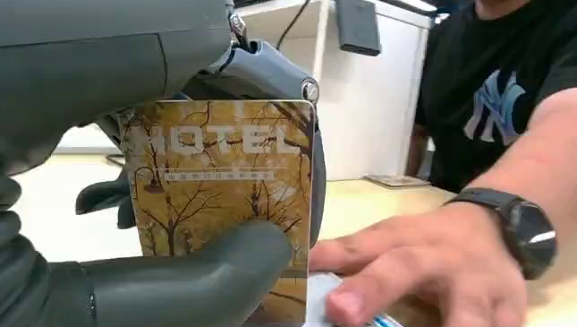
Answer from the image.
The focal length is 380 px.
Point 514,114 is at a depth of 0.626 metres.
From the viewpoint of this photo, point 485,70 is 0.661 metres away.
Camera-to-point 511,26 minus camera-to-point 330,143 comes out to 0.091 metres.
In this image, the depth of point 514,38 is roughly 0.621 metres.
